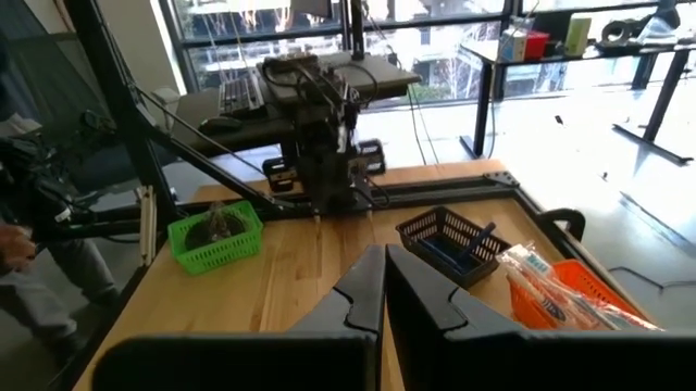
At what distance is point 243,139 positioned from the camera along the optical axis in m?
1.015

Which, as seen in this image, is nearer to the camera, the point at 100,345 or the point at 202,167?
the point at 100,345

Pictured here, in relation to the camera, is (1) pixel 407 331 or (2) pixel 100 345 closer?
(1) pixel 407 331

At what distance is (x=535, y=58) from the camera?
2.198m

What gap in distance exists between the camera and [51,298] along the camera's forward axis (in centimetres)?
128.5

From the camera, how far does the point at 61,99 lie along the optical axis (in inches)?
77.11

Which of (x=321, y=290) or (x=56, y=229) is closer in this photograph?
(x=321, y=290)

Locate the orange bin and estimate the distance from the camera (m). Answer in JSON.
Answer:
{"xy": [566, 287], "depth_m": 0.455}

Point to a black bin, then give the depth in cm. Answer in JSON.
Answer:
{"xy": [451, 239], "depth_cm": 64.1}

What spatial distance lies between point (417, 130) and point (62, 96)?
8.827 feet

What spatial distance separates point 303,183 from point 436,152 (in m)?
2.611

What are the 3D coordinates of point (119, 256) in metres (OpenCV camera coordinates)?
(-1.219, 0.318, 1.802)

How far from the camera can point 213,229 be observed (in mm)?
645

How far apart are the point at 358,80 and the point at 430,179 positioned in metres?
0.487

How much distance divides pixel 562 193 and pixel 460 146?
94.9 centimetres

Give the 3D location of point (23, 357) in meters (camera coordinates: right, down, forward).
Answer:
(-1.378, 0.675, 1.452)

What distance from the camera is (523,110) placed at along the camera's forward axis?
3.678m

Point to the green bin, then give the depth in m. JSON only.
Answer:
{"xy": [215, 232], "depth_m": 0.639}

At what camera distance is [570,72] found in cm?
363.7

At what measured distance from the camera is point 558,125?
11.082ft
